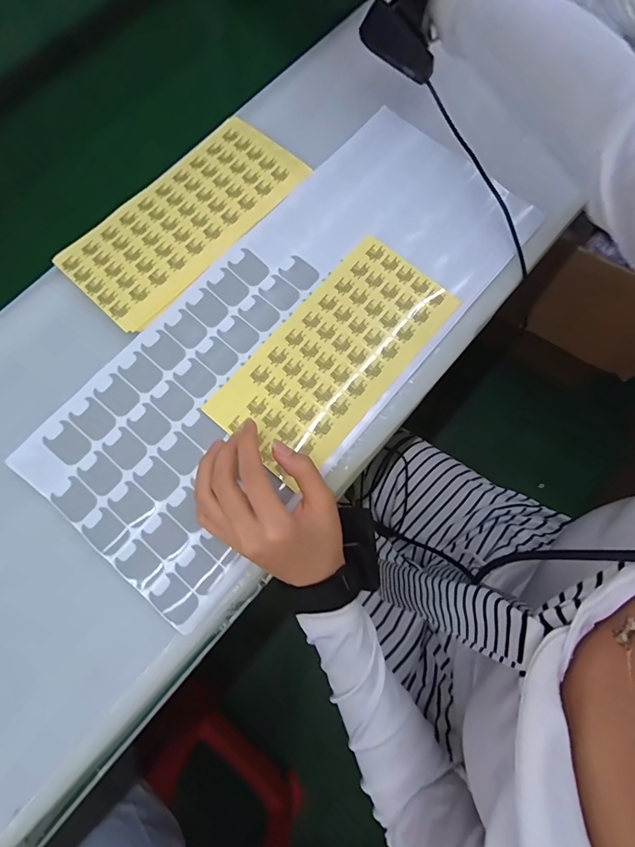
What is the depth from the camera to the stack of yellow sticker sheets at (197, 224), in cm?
38.1
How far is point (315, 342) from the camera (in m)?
0.35
